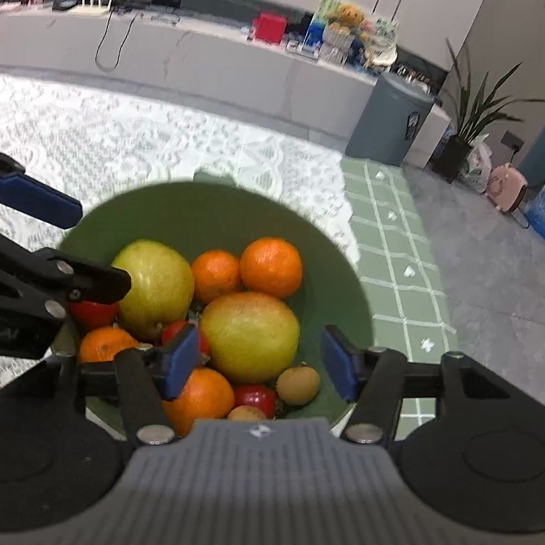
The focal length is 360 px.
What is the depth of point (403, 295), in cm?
35.6
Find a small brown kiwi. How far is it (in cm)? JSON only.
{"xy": [298, 385], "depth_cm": 21.0}
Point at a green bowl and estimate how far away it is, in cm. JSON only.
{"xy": [219, 208], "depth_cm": 26.7}
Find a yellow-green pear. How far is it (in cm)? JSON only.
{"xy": [155, 286], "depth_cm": 21.3}
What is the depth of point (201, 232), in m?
0.273
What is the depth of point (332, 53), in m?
1.428
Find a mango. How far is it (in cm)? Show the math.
Position in the image: (250, 336)
Edges: (208, 351), (298, 320)
Apparent size = sqrt((298 - 208)**2 + (351 - 320)**2) = 95 px
Physical size ~ 6.1 cm
Depth = focal length * physical size / apparent size = 360 * 6.1 / 95 = 23.1 cm
